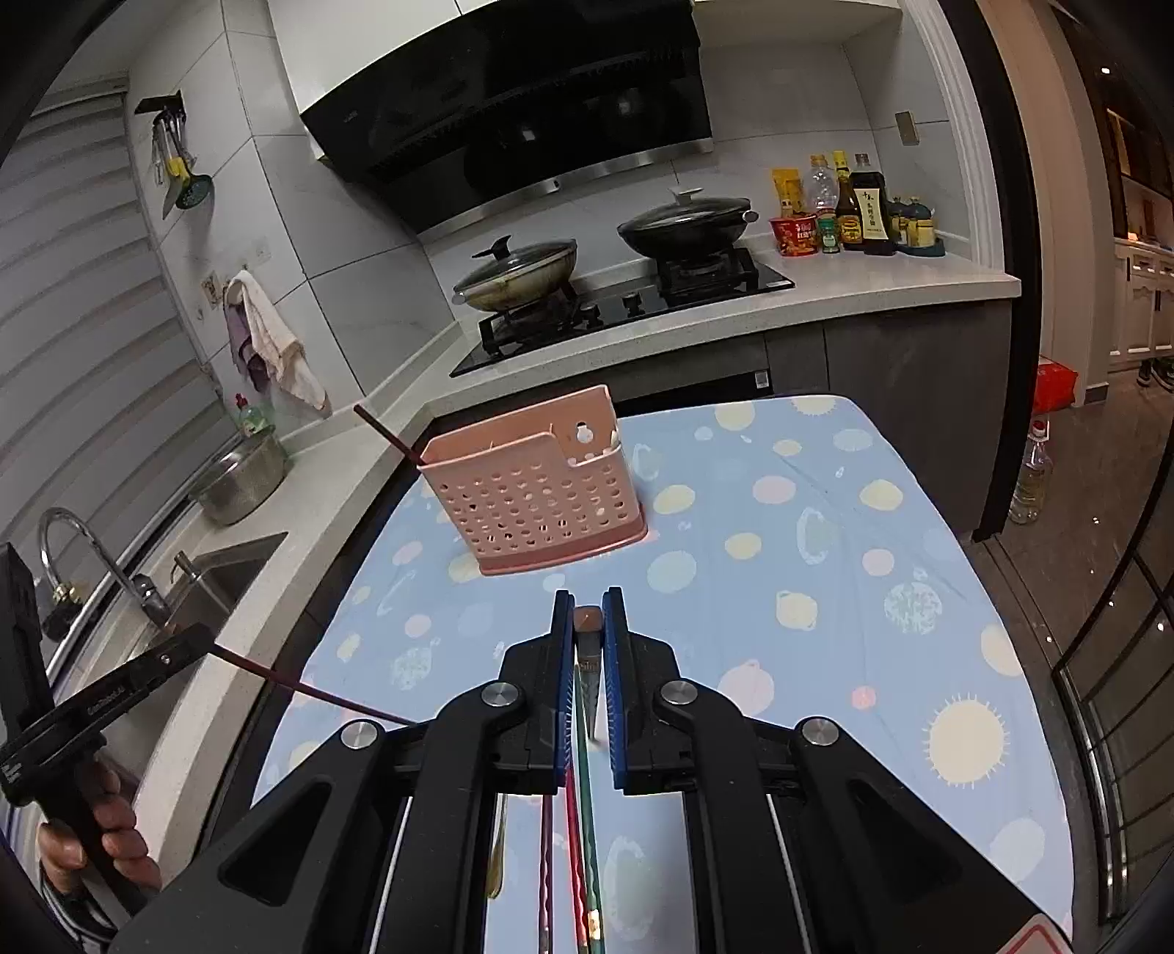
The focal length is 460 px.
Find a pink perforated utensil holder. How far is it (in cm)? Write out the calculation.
Position in the image: (536, 488)
Edge pixels: (449, 515), (624, 461)
Apparent size = sqrt((624 - 449)^2 + (515 - 461)^2) = 183 px
Real size: about 17.6 cm
Depth = focal length * real size / apparent size = 460 * 17.6 / 183 = 44.2 cm
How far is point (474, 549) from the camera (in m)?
0.459
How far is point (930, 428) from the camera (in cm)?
79.4
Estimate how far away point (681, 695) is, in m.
0.077
